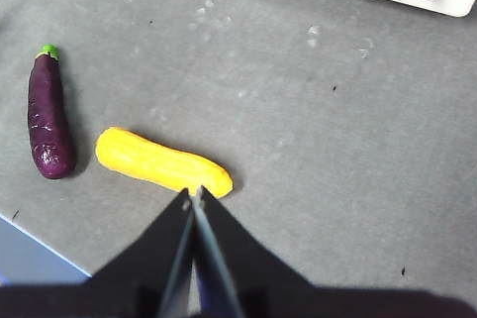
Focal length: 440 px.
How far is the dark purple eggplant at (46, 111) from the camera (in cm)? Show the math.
Actual size ~ 3.4 cm
Endpoints: (28, 115), (63, 109)
Size in pixels = sqrt((63 - 28)**2 + (115 - 109)**2) = 36 px
Distance from the camera = focal length * actual size / size in pixels = 440 * 3.4 / 36 = 41.6 cm
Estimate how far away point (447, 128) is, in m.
0.379
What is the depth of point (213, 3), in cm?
49.8
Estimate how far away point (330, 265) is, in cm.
35.5
